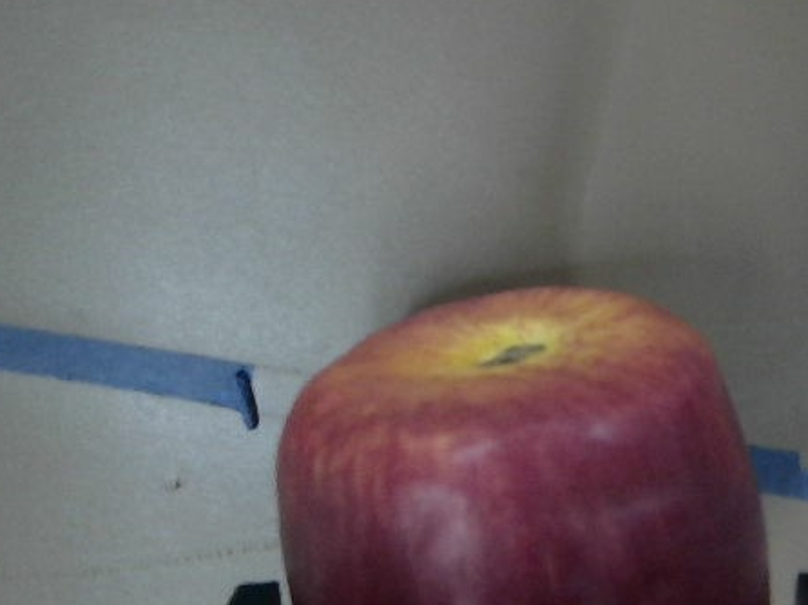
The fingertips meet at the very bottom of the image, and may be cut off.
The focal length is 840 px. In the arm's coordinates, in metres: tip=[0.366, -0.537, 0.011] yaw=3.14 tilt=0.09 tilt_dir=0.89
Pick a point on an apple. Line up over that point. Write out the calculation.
Apple: at (522, 509)
Going straight down, the gripper lands at: (532, 557)
Offset right in the picture ≈ -0.001 m
Offset up in the picture ≈ 0.038 m
Picture right, in the arm's axes = (cos(yaw), sin(yaw)) = (cos(3.14), sin(3.14)) = (-1.000, 0.002)
Picture up, in the arm's axes = (-sin(yaw), cos(yaw)) = (-0.002, -1.000)
Move = offset right × picture right + offset up × picture up = -0.001 × (-1.000, 0.002) + 0.038 × (-0.002, -1.000) = (0.001, -0.038) m
Target = tip + move = (0.366, -0.537) + (0.001, -0.038) = (0.367, -0.575) m
Length of the move = √(0.001² + (-0.038)²) = 0.038 m
Lined up already (within 0.02 m)? 0.038 ≥ 0.02, so no
